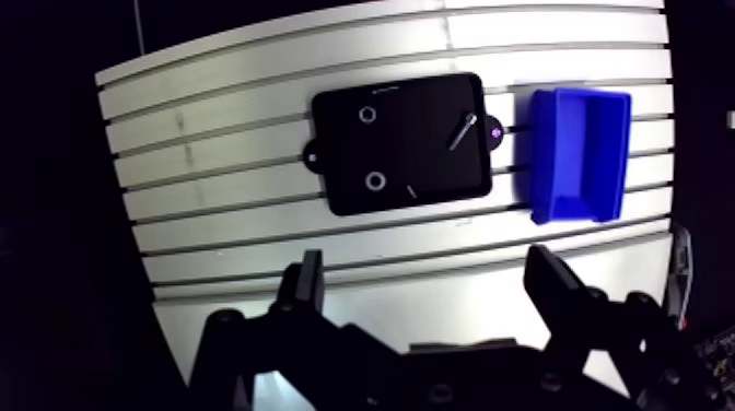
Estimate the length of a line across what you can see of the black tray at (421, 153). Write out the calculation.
Real span ≈ 15.0 cm
Opposite edges: (393, 81), (410, 205)
Span in pixels = √((410 - 393)² + (205 - 81)²) = 125 px
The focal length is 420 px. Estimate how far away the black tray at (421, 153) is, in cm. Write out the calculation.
Distance = focal length × real span / span in pixels = 420 × 15.0 / 125 = 50.4 cm
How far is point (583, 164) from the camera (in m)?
0.486
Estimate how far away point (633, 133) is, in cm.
47.0
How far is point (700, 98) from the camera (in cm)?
123.7
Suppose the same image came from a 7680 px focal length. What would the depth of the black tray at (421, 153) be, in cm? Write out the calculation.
Distance = focal length × real span / span in pixels = 7680 × 15.0 / 125 = 921.6 cm
